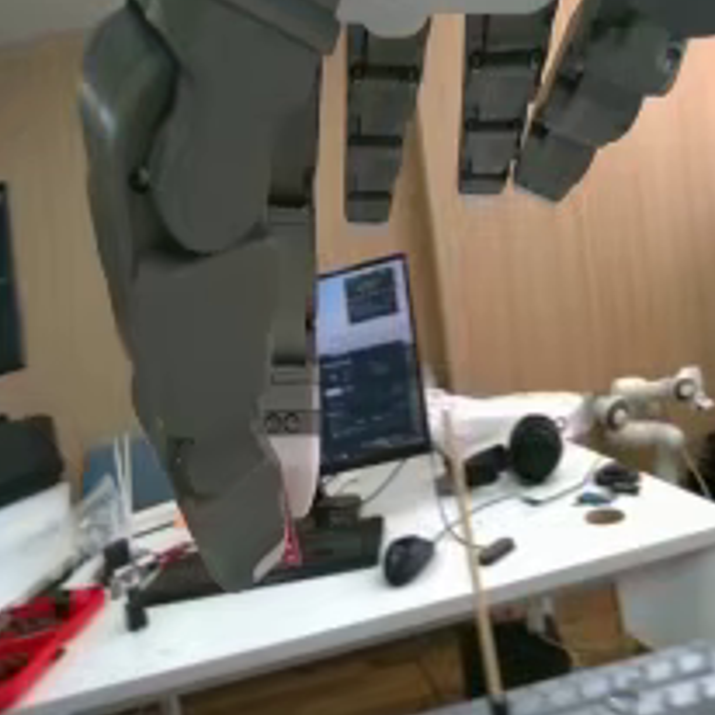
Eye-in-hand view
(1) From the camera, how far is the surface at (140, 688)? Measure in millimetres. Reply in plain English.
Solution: Measured from the camera, the surface at (140, 688) is 628 millimetres away.
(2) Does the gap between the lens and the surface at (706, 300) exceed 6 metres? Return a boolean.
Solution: false
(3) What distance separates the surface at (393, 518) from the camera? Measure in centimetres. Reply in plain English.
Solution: Relative to the camera, the surface at (393, 518) sits at a depth of 94.7 centimetres.
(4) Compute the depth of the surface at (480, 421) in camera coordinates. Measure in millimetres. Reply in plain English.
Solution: The surface at (480, 421) lies at roughly 1063 millimetres from the camera.
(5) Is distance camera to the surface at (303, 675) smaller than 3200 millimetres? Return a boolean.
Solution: true
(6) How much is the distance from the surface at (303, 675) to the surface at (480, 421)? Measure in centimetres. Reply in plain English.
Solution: The distance separating the surface at (303, 675) and the surface at (480, 421) is roughly 128.1 centimetres.
